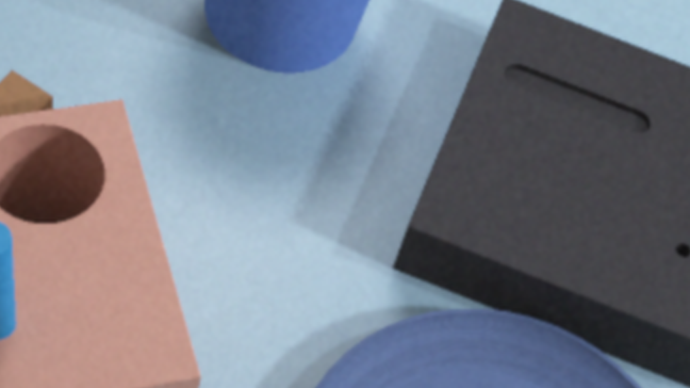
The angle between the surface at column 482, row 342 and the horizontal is 28 deg.
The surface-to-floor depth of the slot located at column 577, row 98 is 4 millimeters.
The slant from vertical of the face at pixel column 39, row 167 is 0 deg.
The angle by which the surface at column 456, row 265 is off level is 90 deg.
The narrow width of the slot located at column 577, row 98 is 13 millimeters.
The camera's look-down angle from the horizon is 55 deg.
